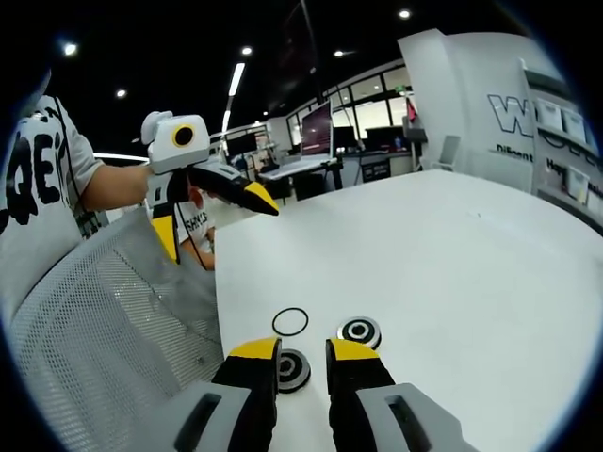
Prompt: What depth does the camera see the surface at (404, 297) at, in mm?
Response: The surface at (404, 297) sits about 218mm away.

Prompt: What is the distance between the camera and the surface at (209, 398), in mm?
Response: Depth: 48mm.

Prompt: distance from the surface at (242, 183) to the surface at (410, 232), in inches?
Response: Around 12.6in.

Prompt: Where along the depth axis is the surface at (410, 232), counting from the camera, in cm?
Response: I'd say 35.7cm.

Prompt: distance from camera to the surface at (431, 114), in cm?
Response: Approximately 162.0cm.

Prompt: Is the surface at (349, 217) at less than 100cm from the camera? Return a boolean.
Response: true

